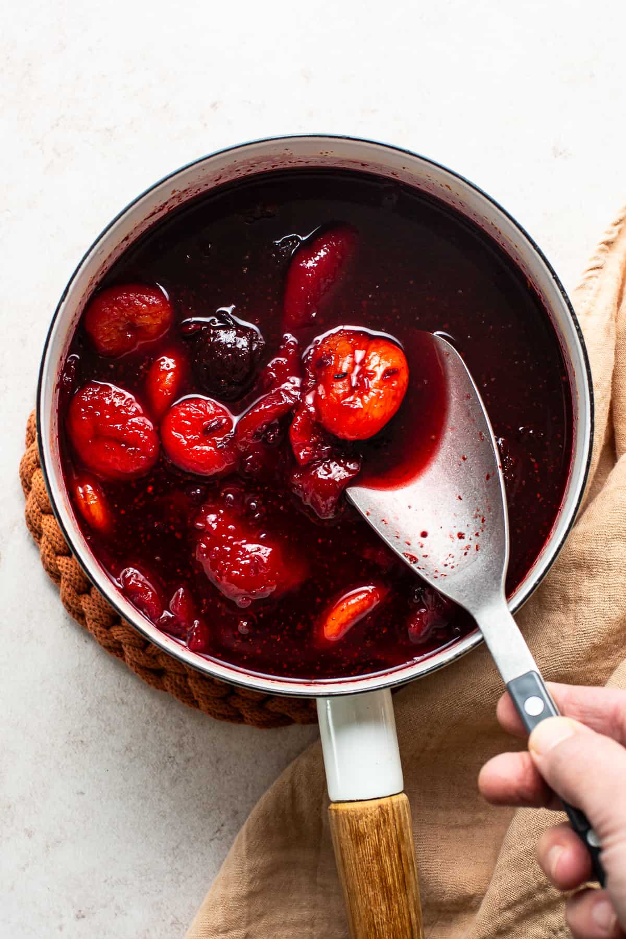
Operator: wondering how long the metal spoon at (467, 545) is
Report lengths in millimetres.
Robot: 174 mm
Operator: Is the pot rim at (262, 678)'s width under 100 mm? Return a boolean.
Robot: False
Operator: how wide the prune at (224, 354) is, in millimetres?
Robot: 26 mm
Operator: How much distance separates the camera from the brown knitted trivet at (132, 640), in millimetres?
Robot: 434 mm
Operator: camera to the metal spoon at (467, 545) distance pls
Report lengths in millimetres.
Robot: 390 mm
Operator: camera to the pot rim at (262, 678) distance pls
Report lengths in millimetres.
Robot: 390 mm
